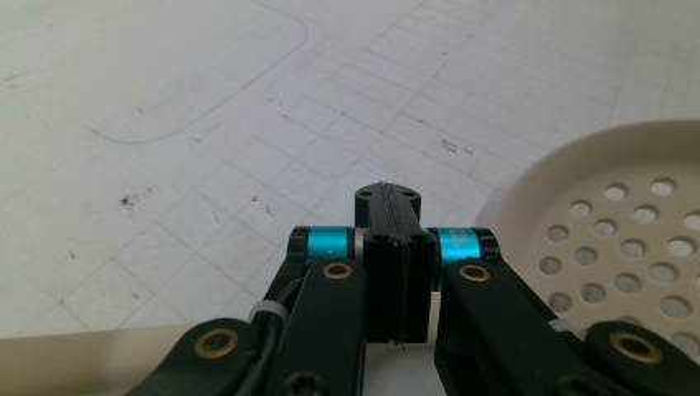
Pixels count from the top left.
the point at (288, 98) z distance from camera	19 cm.
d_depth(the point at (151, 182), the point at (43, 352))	6 cm.
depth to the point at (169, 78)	20 cm.
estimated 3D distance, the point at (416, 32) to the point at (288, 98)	11 cm.
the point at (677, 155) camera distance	12 cm.
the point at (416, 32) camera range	24 cm.
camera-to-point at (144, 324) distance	12 cm.
